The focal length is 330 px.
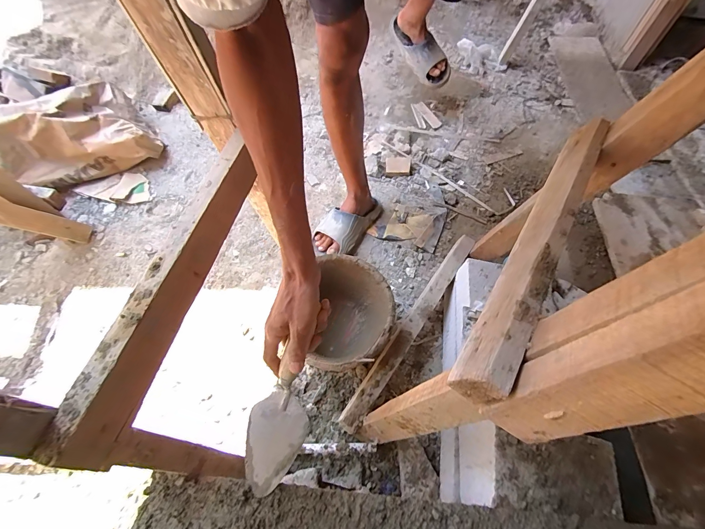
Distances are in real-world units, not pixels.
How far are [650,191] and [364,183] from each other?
1070 mm

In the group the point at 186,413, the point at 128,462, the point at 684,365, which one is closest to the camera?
the point at 684,365

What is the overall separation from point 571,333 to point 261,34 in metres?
0.401

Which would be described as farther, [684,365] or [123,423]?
[123,423]

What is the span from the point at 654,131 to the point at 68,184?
1478mm

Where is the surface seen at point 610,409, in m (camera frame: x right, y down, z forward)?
(0.175, 0.099, 0.222)

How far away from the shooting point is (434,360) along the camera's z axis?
81.4 cm

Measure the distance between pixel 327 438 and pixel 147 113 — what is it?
4.553 ft

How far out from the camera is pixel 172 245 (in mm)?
384

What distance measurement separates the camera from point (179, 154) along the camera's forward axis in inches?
47.28

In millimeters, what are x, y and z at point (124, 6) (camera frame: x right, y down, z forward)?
(-275, -312, 396)

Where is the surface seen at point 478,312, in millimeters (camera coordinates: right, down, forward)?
(269, 102, 698)

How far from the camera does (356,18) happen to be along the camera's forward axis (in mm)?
586

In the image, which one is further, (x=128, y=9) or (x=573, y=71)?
(x=573, y=71)

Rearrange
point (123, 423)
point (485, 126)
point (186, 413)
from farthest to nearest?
point (485, 126)
point (186, 413)
point (123, 423)

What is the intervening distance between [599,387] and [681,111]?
0.378 m

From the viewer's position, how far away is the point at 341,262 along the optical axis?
29.98 inches

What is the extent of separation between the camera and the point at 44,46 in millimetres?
1512

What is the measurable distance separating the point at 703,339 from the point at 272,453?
480 millimetres

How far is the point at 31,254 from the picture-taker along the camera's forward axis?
0.989 metres

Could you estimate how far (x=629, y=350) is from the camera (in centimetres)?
19.1

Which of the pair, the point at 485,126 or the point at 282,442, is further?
the point at 485,126

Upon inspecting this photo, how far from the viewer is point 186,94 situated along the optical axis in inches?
19.03
